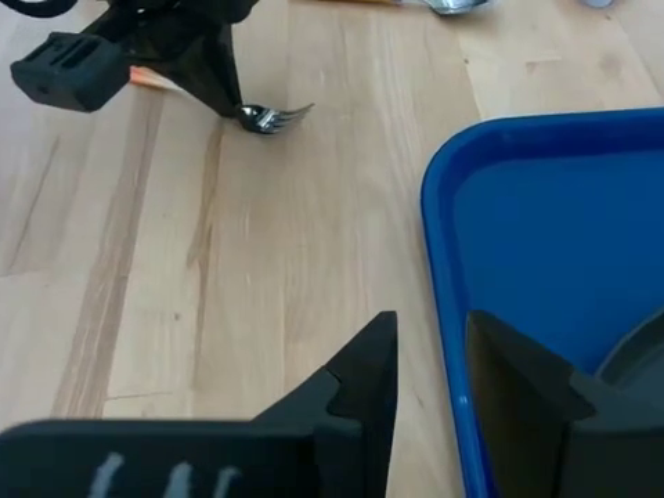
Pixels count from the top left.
Where is the fork at (263, 119) left-right relative to the gripper fingers, and how far?
[A] right: 4 inches
[B] left: 4 inches

[B]

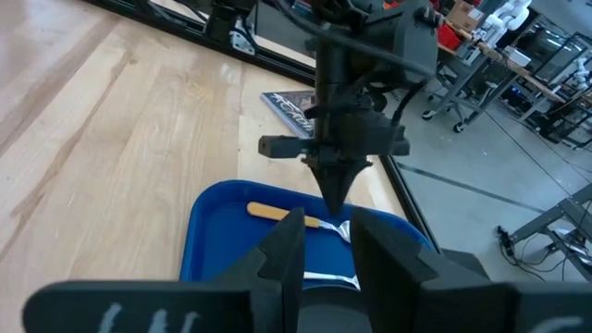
Where is the orange handle at (262, 211) left-right relative to the gripper fingers, and how far?
[A] left: 2 inches
[B] right: 2 inches

[A]

